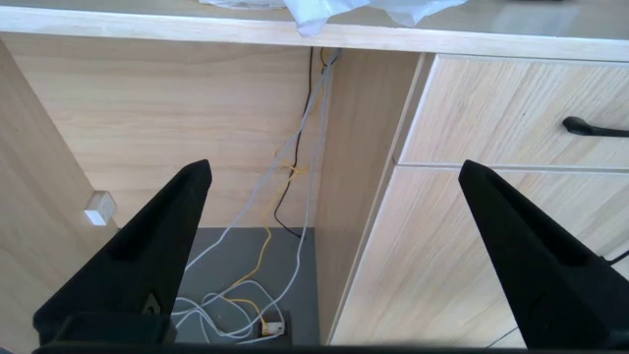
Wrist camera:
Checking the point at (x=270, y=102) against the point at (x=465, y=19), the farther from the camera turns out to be the point at (x=270, y=102).
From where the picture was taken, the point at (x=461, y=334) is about 744 mm away.
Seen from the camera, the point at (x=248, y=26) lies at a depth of 253 mm.
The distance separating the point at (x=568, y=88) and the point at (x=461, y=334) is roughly 624 mm.
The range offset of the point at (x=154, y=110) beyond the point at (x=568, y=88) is 487 mm.
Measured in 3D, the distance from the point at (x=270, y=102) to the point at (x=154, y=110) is 284 mm.
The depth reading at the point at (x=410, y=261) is 498 mm.
